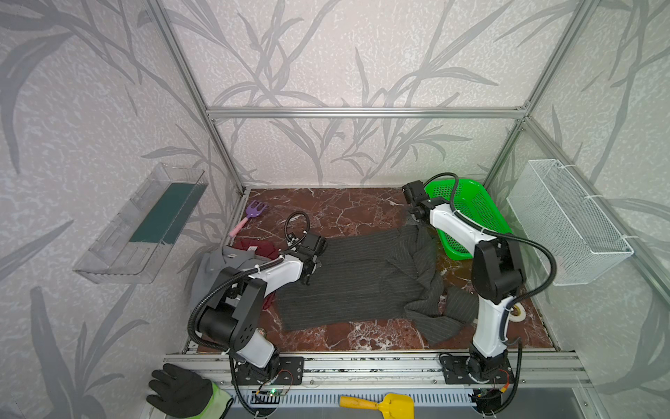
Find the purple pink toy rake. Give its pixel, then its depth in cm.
(253, 211), 114.7 cm
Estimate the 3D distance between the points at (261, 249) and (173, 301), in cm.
31.4
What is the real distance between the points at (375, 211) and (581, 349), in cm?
81.0
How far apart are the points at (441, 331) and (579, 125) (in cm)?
75.4
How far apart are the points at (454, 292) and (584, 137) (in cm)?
61.3
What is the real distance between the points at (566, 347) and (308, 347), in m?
0.826
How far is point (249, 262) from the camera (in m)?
0.876
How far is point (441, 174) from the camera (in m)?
0.855
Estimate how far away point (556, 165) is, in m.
0.818
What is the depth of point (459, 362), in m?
0.764
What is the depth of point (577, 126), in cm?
78.7
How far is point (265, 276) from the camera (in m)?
0.526
